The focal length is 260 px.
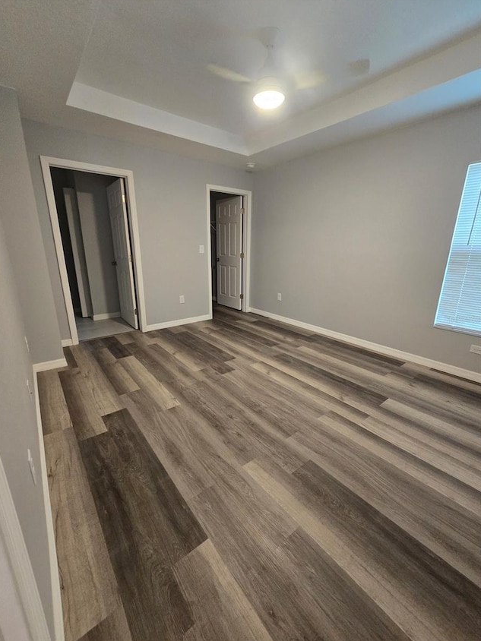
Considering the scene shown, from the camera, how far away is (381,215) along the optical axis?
122 inches

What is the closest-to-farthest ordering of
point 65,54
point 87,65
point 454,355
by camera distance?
point 65,54 → point 87,65 → point 454,355

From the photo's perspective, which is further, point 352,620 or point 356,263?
point 356,263

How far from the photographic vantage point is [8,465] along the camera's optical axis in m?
0.67

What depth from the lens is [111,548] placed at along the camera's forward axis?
3.89 feet

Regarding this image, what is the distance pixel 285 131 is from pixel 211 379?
3.07m

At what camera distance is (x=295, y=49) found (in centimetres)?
200

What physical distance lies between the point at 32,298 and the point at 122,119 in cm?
204

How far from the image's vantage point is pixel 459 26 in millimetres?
1789

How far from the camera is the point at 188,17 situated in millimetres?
1717

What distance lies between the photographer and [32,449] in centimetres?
118

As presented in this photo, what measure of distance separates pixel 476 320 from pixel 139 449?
3.29 meters

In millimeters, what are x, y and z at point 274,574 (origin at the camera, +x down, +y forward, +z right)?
(1074, 1107, 145)

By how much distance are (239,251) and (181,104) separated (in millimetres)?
2483

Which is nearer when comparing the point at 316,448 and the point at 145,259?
the point at 316,448

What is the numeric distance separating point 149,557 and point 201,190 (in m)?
4.21

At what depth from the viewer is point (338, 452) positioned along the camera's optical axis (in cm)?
176

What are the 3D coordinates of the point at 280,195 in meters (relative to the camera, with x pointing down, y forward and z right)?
(-2.02, 4.20, 0.65)

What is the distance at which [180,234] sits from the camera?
400 cm

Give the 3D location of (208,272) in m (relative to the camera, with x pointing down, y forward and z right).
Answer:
(-0.83, 4.48, -0.55)

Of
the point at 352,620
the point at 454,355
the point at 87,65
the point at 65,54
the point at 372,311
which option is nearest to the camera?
the point at 352,620

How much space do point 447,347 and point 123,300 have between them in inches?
181

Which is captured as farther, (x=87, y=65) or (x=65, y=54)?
(x=87, y=65)
